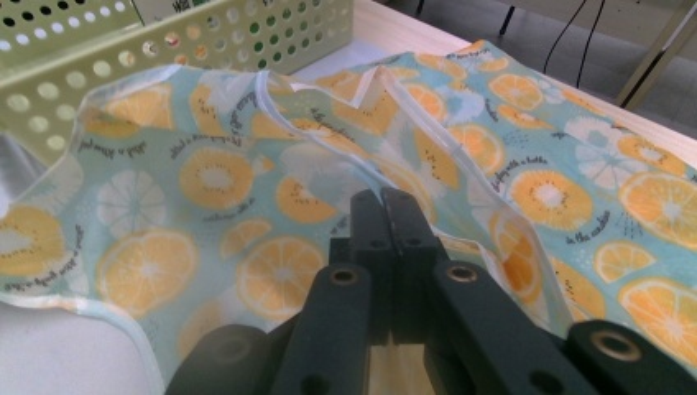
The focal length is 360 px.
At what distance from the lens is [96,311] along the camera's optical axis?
0.608 feet

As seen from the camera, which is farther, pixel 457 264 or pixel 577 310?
pixel 577 310

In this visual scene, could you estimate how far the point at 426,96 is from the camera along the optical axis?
28.2 cm

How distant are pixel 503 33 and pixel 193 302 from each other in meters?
1.72

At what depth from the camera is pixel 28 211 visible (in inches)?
7.23

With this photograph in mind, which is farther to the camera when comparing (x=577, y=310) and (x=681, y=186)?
(x=681, y=186)

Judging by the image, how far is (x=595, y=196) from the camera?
216mm

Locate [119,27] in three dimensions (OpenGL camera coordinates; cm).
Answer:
(-23.3, 17.3, -36.1)

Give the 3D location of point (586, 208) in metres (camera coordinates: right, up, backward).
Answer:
(0.142, -0.007, -0.211)

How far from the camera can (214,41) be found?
0.786 ft

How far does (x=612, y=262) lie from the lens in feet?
0.63

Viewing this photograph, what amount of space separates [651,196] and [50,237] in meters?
0.35

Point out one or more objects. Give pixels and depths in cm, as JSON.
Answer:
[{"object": "fabric", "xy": [204, 180], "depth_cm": 21.2}]

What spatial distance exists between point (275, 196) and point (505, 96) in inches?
8.59

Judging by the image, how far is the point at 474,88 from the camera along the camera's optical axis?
29.9cm

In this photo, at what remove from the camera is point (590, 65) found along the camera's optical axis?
53.82 inches

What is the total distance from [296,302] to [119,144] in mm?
127

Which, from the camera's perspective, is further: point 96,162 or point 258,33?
point 258,33
